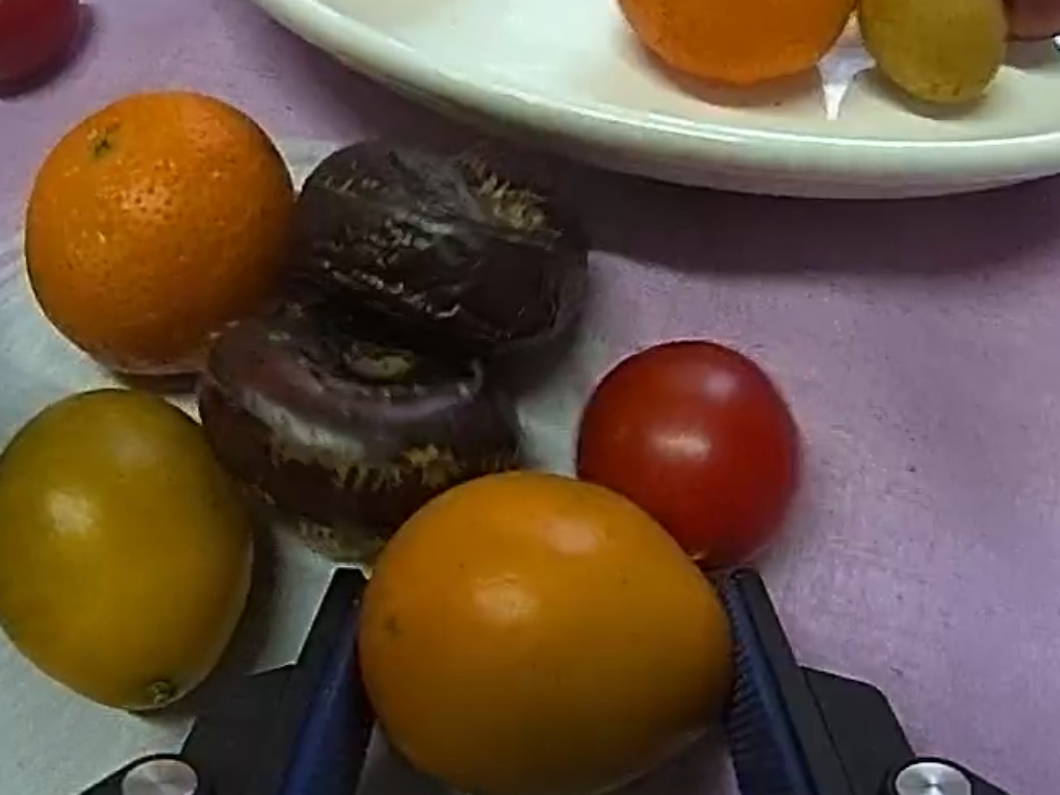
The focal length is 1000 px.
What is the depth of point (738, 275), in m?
0.162
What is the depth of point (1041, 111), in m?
0.171
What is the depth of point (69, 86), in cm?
20.0
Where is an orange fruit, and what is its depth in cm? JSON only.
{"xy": [542, 636], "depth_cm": 9.3}
